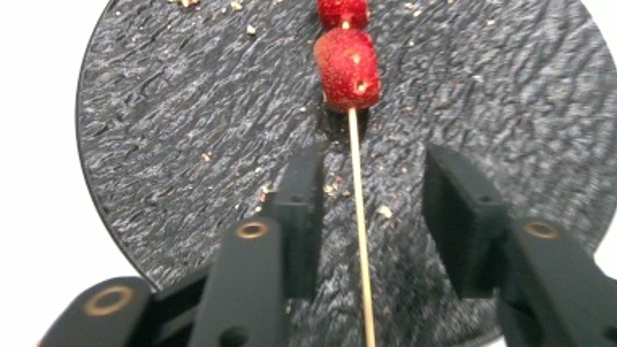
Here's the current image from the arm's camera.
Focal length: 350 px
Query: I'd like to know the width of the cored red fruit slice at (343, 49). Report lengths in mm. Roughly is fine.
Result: 18 millimetres
